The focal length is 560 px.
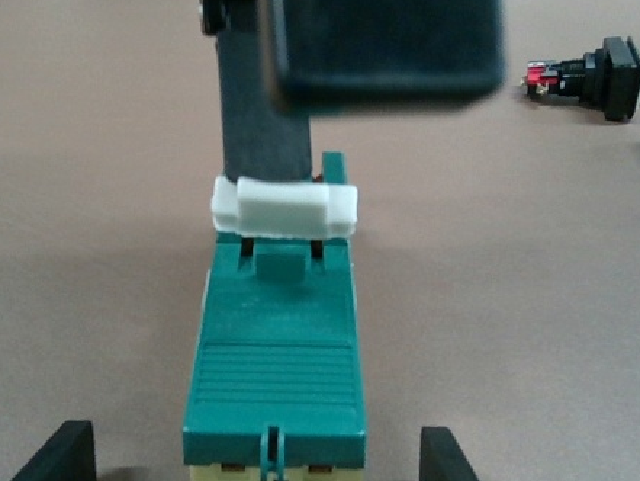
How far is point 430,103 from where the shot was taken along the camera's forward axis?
0.293 feet

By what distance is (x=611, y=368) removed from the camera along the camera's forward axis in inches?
7.30

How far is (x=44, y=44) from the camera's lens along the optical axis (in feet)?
1.321

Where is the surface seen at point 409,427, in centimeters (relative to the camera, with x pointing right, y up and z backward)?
(2.6, -5.4, -16.4)

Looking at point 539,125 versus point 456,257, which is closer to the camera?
point 456,257

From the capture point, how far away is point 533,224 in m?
0.247

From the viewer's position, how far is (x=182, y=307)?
0.198 metres

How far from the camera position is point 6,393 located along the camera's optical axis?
16.5 cm

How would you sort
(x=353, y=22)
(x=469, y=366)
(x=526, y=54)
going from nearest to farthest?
(x=353, y=22) → (x=469, y=366) → (x=526, y=54)

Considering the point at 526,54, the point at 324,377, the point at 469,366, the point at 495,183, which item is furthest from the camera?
the point at 526,54

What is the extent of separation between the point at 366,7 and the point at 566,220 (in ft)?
0.643

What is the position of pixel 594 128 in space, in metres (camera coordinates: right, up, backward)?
(0.155, 0.063, -0.325)

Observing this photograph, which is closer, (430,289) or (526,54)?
(430,289)

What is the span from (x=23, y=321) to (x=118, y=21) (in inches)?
13.22

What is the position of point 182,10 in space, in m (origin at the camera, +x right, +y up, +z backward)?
(-0.117, 0.195, -0.472)

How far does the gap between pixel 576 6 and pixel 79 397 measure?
0.536 metres

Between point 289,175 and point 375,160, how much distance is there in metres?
0.138

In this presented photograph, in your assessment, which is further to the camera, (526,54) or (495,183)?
(526,54)

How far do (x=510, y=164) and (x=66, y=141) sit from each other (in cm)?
23.0

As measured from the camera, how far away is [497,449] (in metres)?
0.159

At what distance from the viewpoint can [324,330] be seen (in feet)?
0.496

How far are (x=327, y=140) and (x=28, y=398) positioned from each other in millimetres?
194

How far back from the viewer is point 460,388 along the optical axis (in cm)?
17.6
